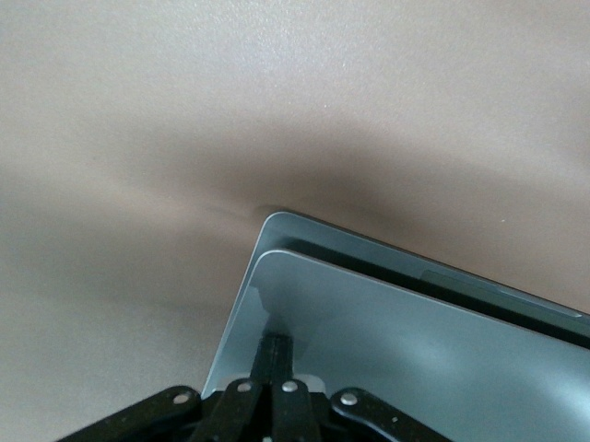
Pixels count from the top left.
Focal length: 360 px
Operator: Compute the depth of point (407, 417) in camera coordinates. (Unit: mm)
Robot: 101 mm
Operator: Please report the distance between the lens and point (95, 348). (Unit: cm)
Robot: 19.9 cm
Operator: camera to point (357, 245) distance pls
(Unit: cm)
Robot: 17.6 cm
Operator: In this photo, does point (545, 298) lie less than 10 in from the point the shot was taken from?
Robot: Yes
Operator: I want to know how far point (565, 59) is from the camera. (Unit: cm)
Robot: 15.3 cm
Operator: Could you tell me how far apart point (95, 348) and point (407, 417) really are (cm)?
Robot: 17.6 cm
